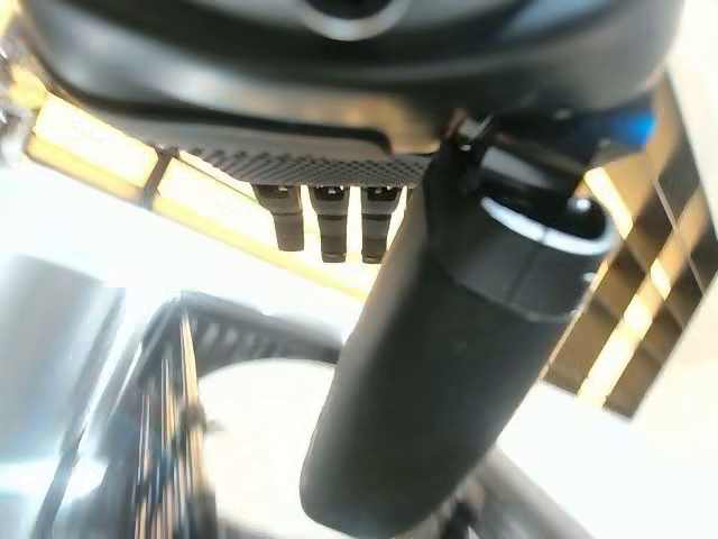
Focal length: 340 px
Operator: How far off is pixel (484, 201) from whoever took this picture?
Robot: 5.2 cm.
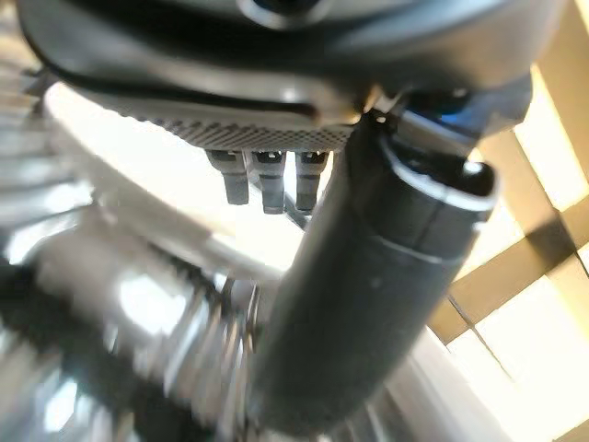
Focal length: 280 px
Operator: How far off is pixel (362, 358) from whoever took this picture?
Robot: 7.5 cm.
